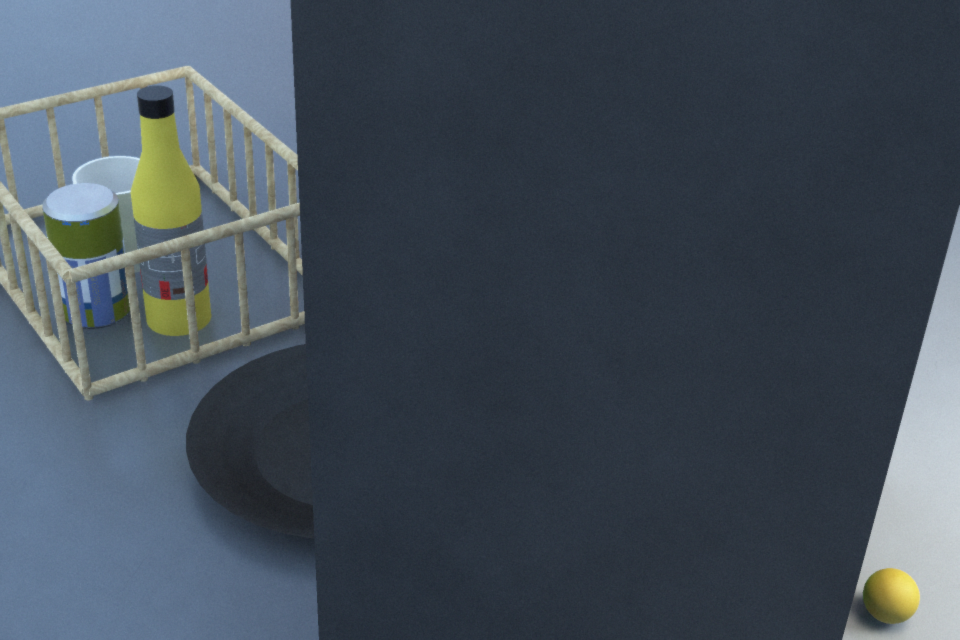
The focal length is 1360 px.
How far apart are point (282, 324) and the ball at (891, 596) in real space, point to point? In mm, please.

About 591 mm.

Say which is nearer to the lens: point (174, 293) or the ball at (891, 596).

That would be the ball at (891, 596).

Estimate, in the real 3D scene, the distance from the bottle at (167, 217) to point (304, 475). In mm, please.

Best guess: 267 mm.

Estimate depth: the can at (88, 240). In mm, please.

Approximately 1206 mm.

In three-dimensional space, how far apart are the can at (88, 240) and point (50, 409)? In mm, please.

About 155 mm, straight-line.

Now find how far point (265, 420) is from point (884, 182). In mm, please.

Looks like 735 mm.

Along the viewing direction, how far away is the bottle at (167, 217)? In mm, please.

Depth: 1187 mm.

